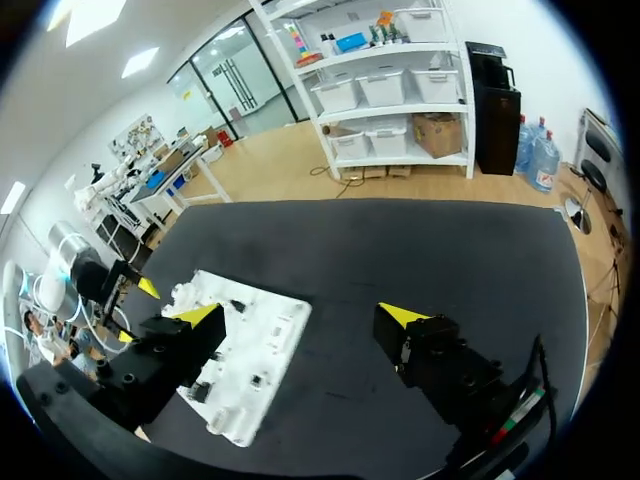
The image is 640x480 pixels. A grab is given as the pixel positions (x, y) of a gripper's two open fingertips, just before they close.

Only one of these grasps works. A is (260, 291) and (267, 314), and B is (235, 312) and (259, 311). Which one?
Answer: B

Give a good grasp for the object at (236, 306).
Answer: [[243, 321], [250, 302]]

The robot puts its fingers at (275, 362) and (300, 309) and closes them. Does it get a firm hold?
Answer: Yes

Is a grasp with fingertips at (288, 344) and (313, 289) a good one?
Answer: No

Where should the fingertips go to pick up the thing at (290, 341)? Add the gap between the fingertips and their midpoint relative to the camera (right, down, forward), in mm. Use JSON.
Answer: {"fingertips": [[276, 364], [298, 307]], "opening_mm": 89, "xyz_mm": [-29, 140, 267]}

